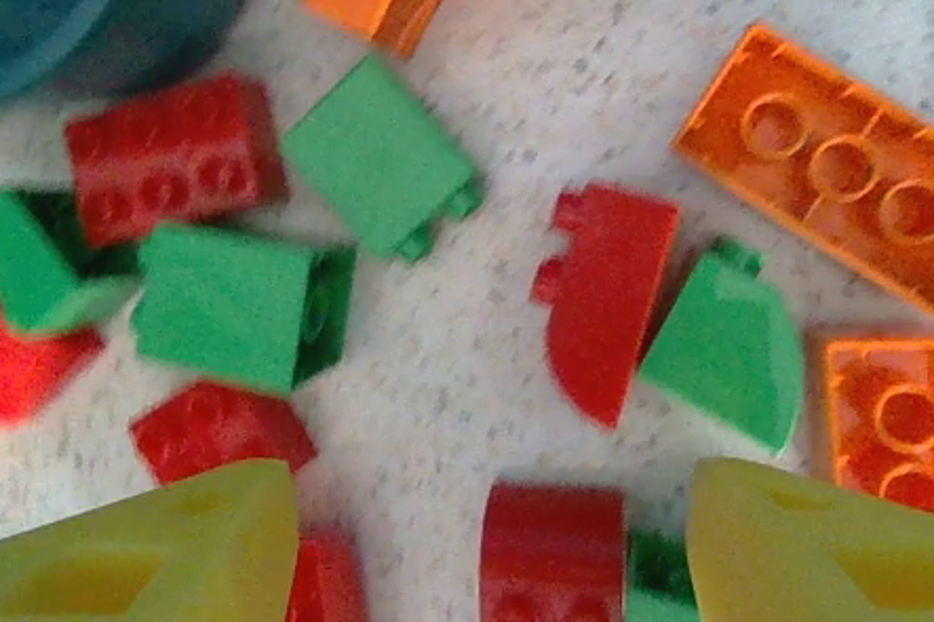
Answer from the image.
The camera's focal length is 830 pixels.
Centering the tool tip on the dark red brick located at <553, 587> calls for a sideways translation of 1.5 centimeters right.
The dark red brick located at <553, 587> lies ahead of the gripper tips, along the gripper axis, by 5.4 centimeters.
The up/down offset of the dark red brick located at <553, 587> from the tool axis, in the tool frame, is 8.4 centimeters down.
